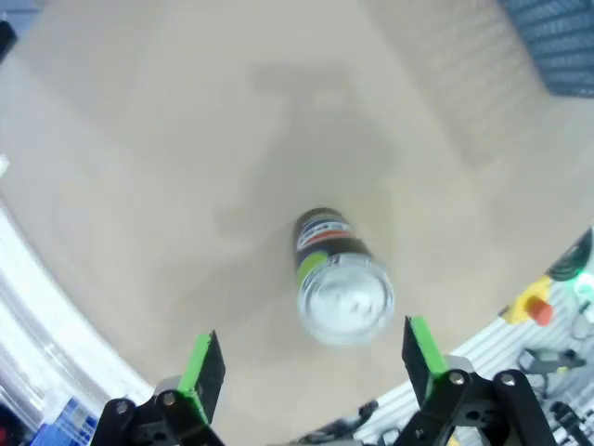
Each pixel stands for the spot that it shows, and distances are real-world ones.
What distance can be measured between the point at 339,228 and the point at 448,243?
0.456 feet

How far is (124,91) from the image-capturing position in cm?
25.8

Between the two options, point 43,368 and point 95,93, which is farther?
point 43,368

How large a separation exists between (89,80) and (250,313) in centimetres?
28.7

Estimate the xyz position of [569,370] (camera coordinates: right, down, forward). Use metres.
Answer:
(0.647, 0.317, 0.589)

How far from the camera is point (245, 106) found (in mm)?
273

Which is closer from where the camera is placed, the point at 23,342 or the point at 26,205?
the point at 26,205

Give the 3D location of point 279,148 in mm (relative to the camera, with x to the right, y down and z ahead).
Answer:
(-21, -81, 287)

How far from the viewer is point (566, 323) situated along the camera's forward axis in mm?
552

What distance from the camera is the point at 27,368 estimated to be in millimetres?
344

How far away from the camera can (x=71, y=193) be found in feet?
0.930

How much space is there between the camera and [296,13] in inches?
9.75

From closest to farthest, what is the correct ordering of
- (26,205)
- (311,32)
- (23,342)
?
1. (311,32)
2. (26,205)
3. (23,342)

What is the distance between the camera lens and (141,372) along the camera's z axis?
355 mm

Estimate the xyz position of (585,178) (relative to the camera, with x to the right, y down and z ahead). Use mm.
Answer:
(359, -78, 315)

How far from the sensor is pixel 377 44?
10.26 inches

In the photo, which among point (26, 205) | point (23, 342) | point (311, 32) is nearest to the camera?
point (311, 32)

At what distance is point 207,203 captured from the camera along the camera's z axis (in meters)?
0.298

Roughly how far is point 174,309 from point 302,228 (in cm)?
16.1

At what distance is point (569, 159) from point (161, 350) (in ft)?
1.748

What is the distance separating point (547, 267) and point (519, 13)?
30.4cm

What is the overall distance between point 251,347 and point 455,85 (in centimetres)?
34.2

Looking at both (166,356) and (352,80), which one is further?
(166,356)
